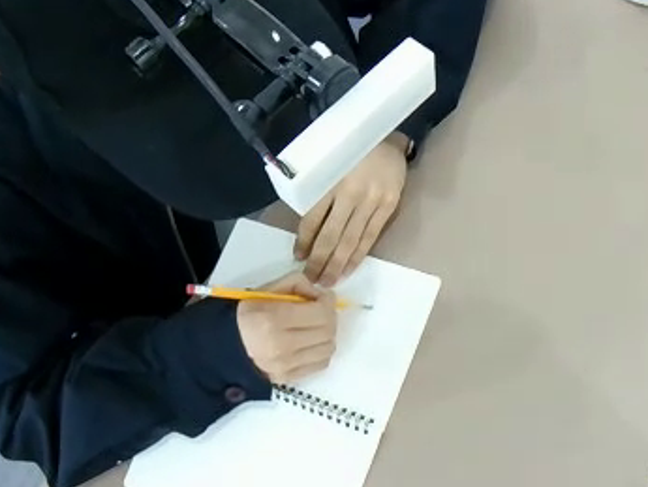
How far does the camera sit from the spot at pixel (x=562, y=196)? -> 22.3 inches
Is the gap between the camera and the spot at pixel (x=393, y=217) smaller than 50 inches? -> yes
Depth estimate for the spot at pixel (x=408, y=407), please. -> 21.3 inches
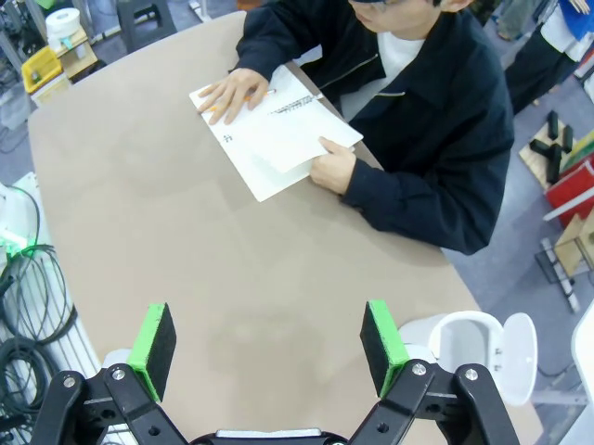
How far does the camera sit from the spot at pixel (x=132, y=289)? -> 19.4 inches
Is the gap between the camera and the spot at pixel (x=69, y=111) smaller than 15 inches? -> no
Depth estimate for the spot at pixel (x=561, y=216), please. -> 63.7 inches
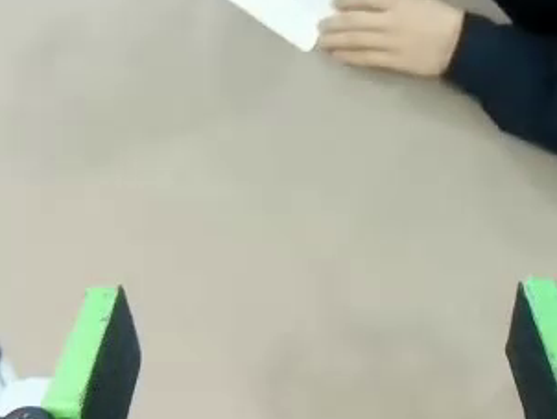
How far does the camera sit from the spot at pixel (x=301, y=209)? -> 23.7 inches
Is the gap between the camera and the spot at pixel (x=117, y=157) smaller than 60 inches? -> yes
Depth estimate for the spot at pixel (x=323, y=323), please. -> 22.7 inches
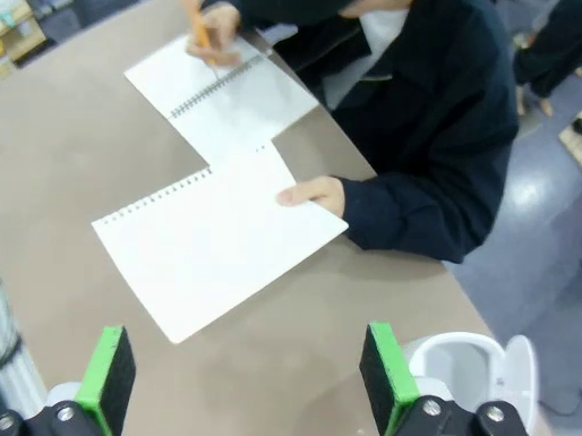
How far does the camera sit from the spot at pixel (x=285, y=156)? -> 24.7 inches
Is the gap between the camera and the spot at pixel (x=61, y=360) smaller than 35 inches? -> yes
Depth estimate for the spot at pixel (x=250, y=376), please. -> 20.1 inches
